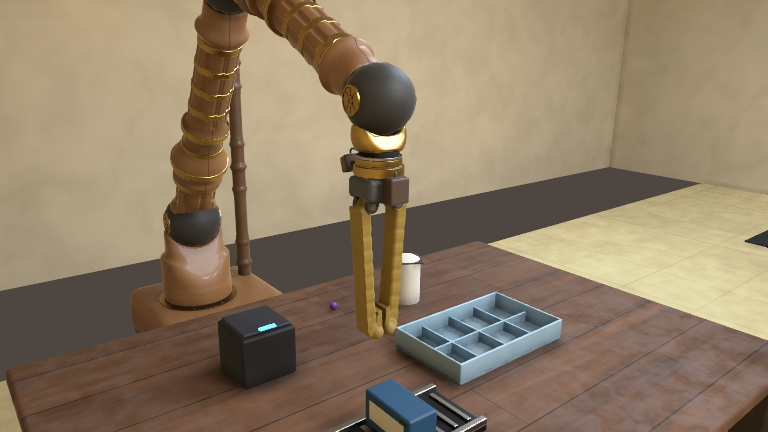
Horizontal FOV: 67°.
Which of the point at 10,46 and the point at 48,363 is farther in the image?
the point at 10,46

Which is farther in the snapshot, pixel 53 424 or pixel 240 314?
pixel 240 314

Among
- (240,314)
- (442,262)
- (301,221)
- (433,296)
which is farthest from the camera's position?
(301,221)

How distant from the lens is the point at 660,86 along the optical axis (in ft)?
21.818

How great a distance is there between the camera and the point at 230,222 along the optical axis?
4.250 meters

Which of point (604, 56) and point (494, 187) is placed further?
point (604, 56)

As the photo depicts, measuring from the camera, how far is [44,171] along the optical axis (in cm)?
343.1

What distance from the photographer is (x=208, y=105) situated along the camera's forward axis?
50.76 inches

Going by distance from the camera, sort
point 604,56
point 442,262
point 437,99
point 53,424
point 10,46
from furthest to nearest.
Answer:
point 604,56 → point 437,99 → point 10,46 → point 442,262 → point 53,424

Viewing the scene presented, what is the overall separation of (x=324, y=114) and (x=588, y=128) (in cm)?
367.7

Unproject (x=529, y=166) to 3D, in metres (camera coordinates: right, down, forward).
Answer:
(1.571, -0.534, 6.305)

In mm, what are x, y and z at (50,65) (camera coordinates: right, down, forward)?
(-1902, -858, 3331)

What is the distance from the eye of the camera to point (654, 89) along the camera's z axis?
6.709m

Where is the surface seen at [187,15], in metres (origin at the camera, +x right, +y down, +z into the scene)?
(-1.258, -1.284, 3.739)

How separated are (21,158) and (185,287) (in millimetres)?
2420

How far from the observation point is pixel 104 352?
1.073 metres

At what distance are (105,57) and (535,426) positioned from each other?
3.474m

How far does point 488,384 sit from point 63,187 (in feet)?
10.895

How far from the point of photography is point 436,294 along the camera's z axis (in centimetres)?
134.4

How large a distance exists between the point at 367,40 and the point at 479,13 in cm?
130.4

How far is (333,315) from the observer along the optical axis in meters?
1.232

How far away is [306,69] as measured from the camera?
4358 mm

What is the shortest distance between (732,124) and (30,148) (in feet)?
20.846
